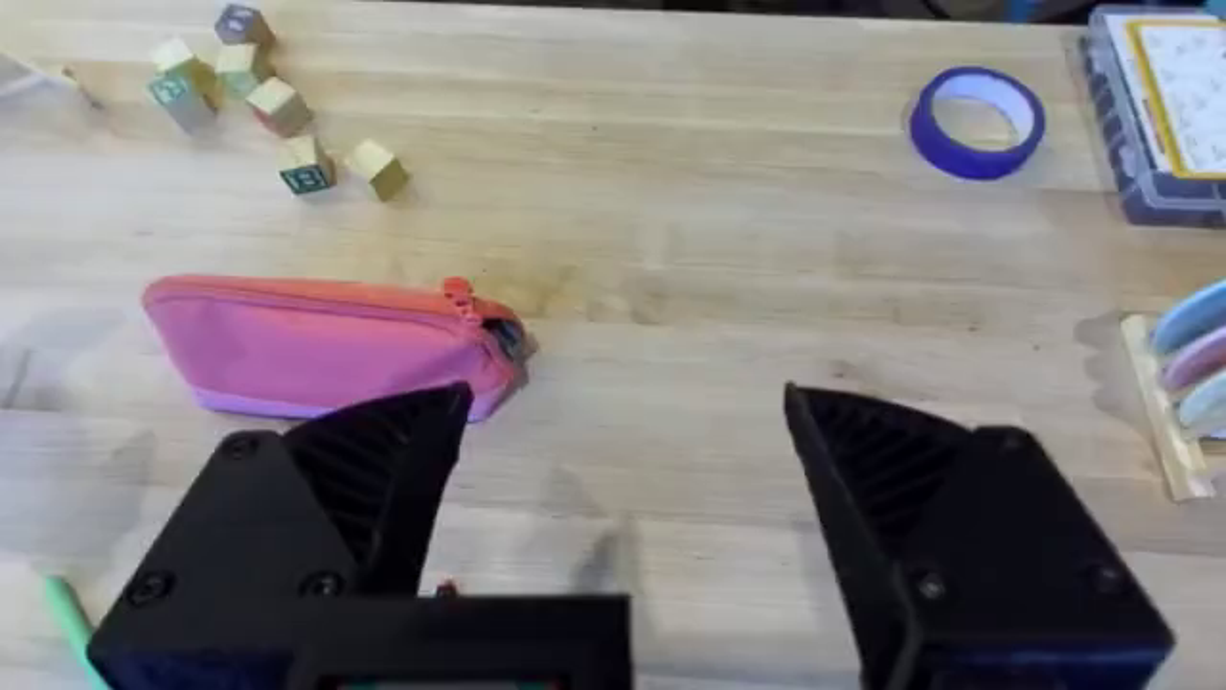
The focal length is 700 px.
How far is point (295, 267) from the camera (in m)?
0.53
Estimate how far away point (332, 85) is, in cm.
60.4
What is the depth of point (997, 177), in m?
0.55
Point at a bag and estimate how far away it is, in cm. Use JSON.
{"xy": [292, 347], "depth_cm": 42.2}
